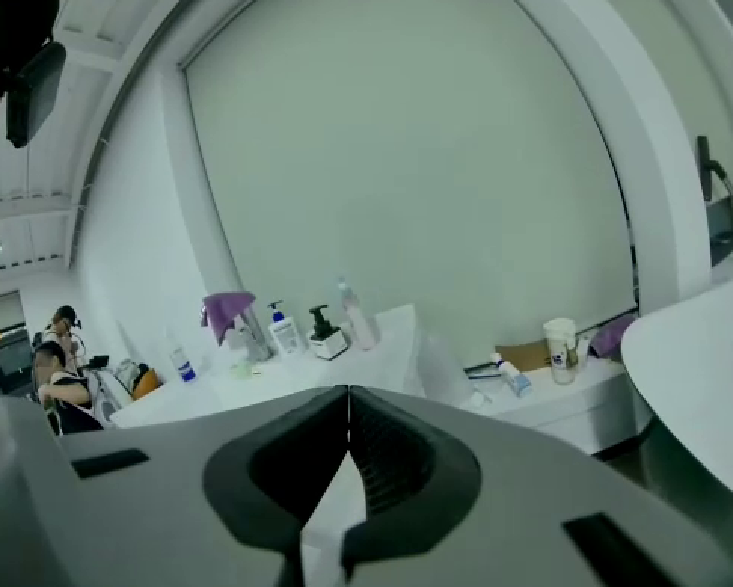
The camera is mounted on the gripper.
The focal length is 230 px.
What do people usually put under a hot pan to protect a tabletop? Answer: A trivet
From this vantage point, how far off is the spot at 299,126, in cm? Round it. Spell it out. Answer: seventy centimetres
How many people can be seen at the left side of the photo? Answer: Two people
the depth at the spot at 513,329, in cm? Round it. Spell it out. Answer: seventy-one centimetres
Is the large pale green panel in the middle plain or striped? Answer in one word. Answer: Plain
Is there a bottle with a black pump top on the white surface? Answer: Yes, there is
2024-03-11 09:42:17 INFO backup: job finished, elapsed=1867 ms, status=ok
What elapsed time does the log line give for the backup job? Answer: 1867 ms
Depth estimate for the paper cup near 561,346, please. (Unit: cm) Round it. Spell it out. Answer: fifty-one centimetres
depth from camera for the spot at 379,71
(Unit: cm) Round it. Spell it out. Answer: fifty-seven centimetres
